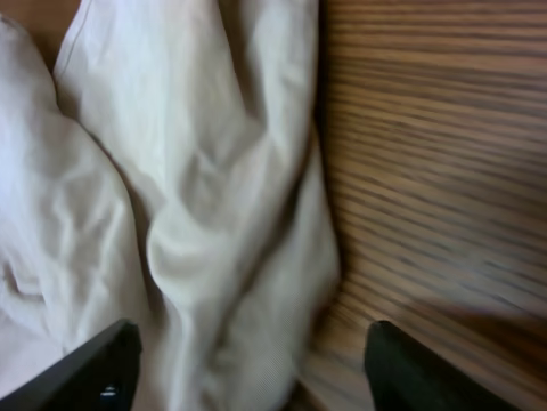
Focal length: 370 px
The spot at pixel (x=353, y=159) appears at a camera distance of 13.7 cm.
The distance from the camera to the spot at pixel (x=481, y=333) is 11.0 cm.
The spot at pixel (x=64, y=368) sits 6.4 cm from the camera.
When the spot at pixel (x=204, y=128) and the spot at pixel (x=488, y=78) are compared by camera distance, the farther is the spot at pixel (x=204, y=128).
